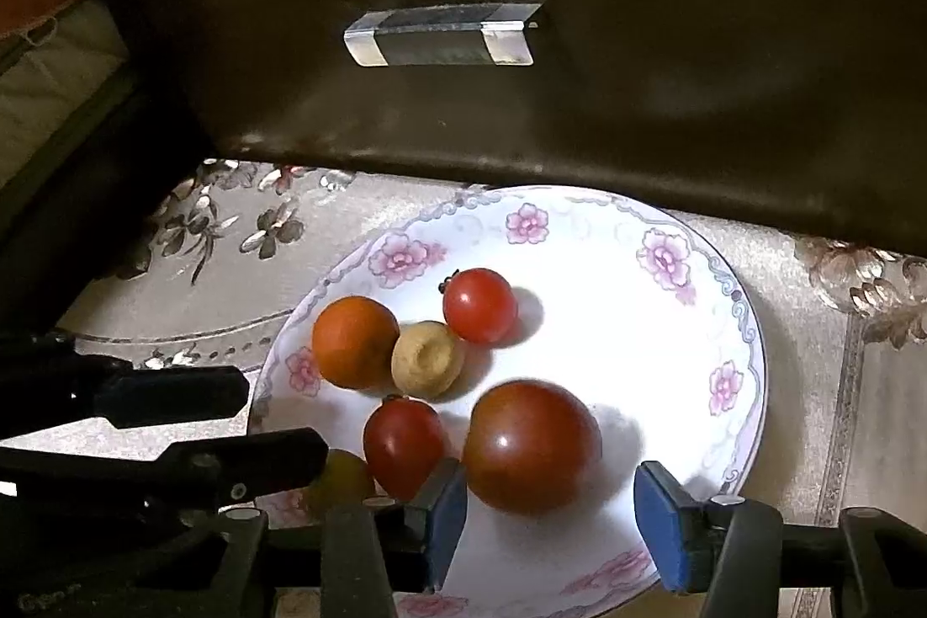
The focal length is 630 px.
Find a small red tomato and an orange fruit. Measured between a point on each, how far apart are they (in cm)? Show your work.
Small red tomato: pixel (479, 305), depth ≈ 22.8 cm
Orange fruit: pixel (353, 341), depth ≈ 21.2 cm
Offset in the image plane ≈ 4.5 cm
Depth offset = 22.8 − 21.2 = 1.6 cm
Distance = √(offset in the image plane² + depth offset²) = √(4.5² + 1.6²) = 4.8 cm
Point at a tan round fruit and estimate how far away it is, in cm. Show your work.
Location: (427, 358)
Edge pixels: (392, 352), (464, 368)
Apparent size = √((464 − 392)² + (368 − 352)²) = 74 px
Physical size ≈ 2.6 cm
Distance = focal length × physical size ÷ apparent size = 630 × 2.6 ÷ 74 = 22.1 cm
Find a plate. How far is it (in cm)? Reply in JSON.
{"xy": [726, 311], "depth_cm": 20.2}
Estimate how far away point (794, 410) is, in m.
0.205
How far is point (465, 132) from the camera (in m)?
0.285
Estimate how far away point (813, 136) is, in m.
0.214
